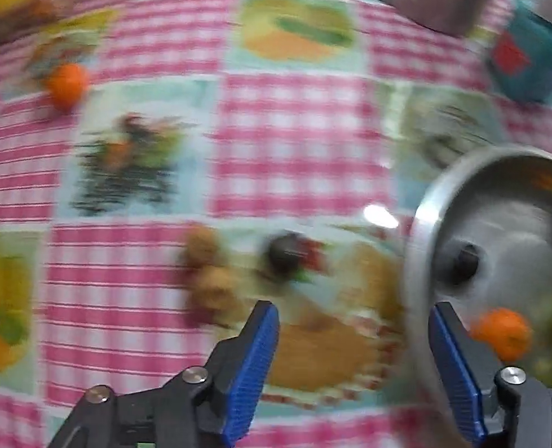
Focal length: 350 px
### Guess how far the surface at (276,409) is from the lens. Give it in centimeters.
17.9 centimeters.

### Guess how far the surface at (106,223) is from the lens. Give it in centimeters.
21.7 centimeters.

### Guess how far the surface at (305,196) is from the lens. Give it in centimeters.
22.4 centimeters.

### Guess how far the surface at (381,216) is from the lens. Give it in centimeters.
22.0 centimeters.

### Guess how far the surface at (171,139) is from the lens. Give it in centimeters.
23.9 centimeters.

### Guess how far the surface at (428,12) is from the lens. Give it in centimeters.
28.0 centimeters.

